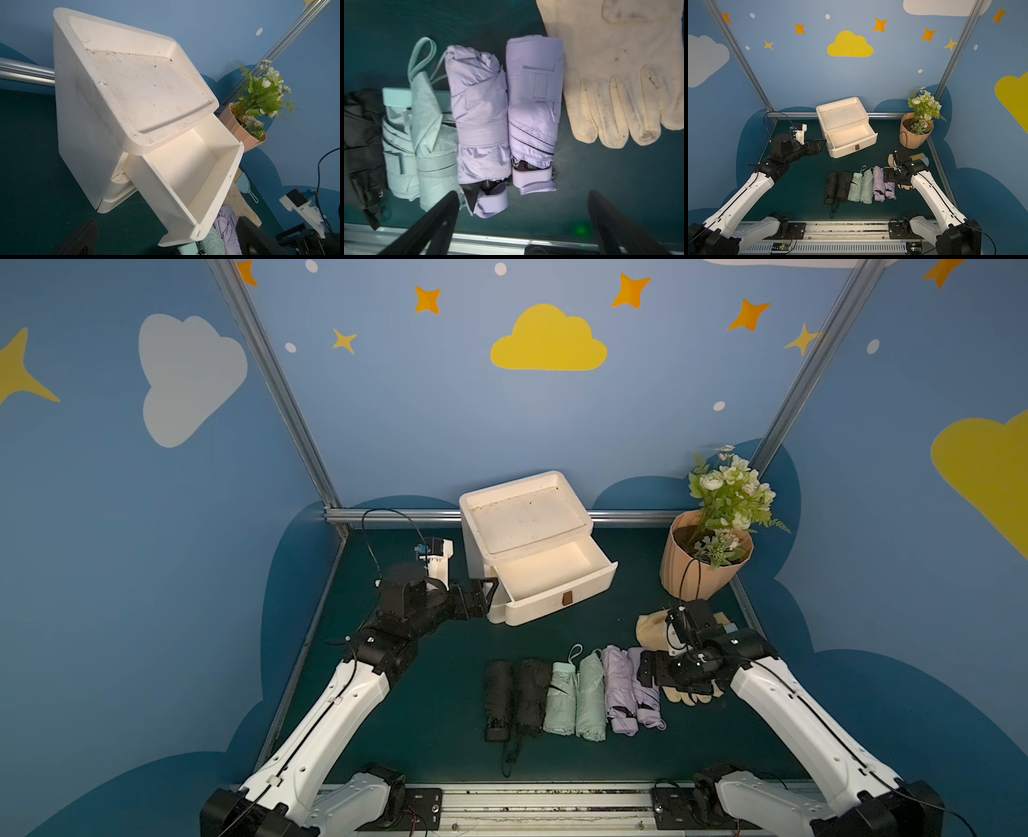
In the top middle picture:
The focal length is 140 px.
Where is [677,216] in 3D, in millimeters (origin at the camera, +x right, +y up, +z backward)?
(237, -121, -201)

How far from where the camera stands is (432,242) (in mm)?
84

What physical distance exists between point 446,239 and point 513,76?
14.4 cm

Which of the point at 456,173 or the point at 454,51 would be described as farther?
the point at 456,173

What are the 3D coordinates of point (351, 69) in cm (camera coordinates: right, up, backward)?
(-26.8, 8.9, -24.5)

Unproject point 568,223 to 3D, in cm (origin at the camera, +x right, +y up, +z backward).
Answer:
(9.0, -14.4, -23.3)

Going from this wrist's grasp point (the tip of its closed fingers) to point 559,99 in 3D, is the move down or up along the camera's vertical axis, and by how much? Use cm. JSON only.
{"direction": "up", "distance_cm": 7.8}

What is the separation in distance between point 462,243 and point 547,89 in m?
0.300

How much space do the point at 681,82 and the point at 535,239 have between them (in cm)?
29.4

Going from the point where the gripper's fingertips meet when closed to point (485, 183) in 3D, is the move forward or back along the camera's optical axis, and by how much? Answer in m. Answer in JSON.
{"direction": "forward", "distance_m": 0.090}

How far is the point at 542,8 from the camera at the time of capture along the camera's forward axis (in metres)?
0.171

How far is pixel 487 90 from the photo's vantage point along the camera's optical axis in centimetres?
15.9

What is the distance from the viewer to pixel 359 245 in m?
0.338

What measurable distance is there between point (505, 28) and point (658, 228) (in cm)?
35.0

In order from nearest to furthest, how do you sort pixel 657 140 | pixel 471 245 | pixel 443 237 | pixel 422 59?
pixel 443 237, pixel 657 140, pixel 422 59, pixel 471 245

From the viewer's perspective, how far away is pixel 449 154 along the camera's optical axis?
19.4 cm

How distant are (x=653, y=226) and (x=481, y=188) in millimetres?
260

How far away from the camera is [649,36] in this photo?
153 mm

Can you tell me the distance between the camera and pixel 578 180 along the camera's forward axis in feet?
0.704

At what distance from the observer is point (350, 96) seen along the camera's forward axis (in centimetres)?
19.6

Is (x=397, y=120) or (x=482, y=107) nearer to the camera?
(x=482, y=107)

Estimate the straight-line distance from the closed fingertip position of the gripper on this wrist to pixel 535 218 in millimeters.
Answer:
175

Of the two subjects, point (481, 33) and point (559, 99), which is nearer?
point (559, 99)

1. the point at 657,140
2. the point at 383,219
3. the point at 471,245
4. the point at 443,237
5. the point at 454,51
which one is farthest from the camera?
the point at 383,219

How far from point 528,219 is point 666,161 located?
21.6 centimetres

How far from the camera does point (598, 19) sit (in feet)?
0.526

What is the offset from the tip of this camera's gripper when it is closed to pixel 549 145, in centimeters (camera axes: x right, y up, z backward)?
(3.9, 2.6, -8.0)
